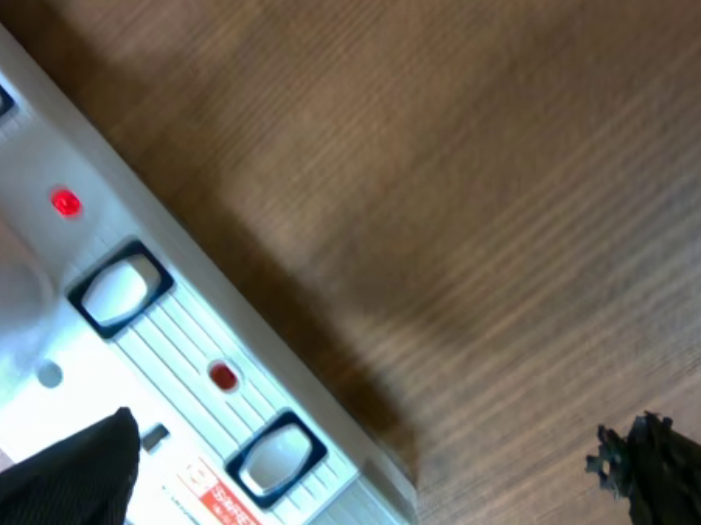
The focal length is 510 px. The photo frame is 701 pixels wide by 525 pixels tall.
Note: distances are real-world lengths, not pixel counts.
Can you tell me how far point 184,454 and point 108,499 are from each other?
0.112 feet

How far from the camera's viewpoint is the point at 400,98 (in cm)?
12.3

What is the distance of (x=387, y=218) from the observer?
0.129 meters

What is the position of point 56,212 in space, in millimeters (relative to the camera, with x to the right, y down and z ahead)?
(-67, -12, 118)

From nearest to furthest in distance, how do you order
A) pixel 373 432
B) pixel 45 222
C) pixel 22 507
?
pixel 22 507 < pixel 45 222 < pixel 373 432

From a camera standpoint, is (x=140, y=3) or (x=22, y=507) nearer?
(x=22, y=507)

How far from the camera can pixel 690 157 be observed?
11.4 cm

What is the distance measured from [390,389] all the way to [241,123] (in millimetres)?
80

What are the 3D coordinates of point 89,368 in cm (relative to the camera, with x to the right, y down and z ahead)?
(-6.0, 2.5, 12.1)

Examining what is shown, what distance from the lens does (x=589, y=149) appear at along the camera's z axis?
0.117 meters

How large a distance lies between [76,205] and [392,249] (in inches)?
2.95

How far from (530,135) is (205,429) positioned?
104 millimetres

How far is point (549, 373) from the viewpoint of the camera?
5.07 inches

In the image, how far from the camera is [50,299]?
4.36 inches

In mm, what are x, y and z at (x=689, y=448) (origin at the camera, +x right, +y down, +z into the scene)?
(53, 29, 75)

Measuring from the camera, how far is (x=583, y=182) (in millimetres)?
119

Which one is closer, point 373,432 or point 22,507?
point 22,507

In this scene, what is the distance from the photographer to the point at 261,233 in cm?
13.5

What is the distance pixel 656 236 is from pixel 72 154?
0.140 metres

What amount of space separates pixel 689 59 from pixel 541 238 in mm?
52

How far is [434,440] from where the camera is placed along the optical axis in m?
0.137

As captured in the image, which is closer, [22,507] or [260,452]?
[22,507]

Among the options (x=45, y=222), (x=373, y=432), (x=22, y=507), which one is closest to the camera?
(x=22, y=507)
